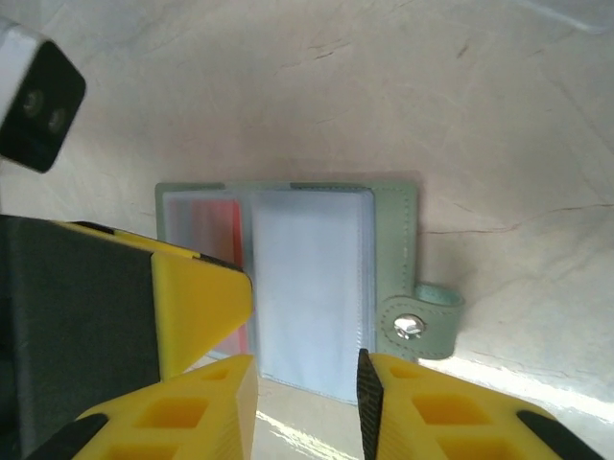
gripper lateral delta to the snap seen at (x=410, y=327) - right 1.6 inches
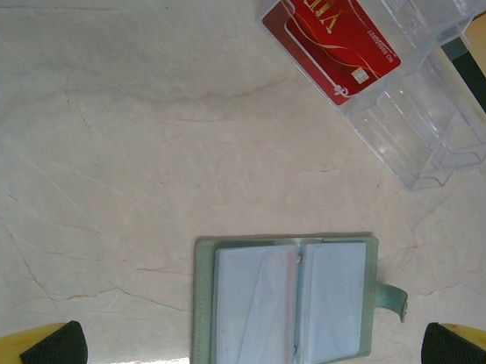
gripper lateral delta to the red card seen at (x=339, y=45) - right 2.4 inches
